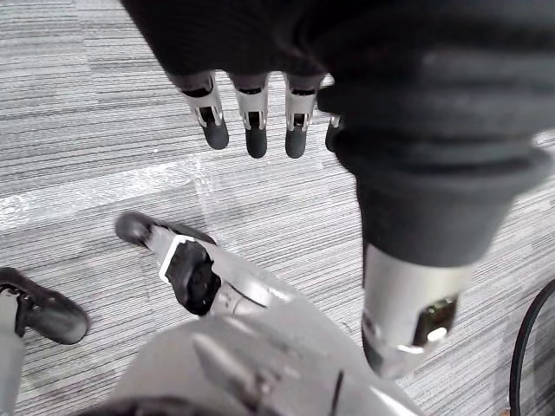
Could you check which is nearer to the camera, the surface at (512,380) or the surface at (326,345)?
The surface at (326,345)

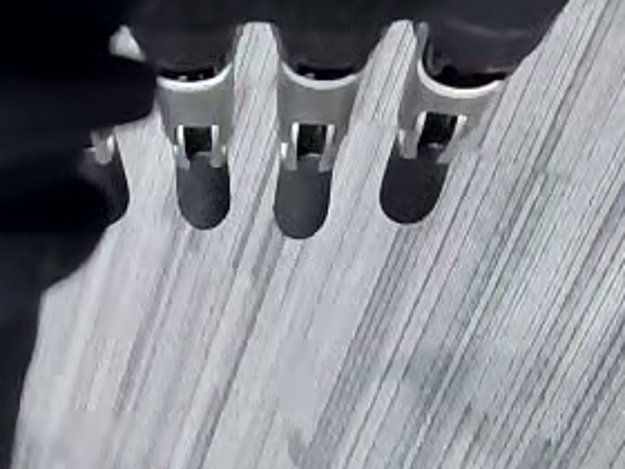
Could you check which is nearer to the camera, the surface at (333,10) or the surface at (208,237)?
The surface at (333,10)

